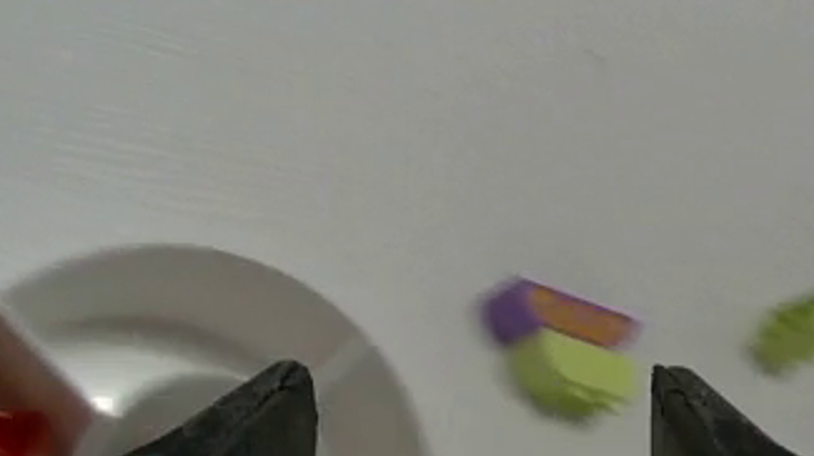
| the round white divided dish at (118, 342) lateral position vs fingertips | 4in left |
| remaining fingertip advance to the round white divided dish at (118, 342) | 3in |
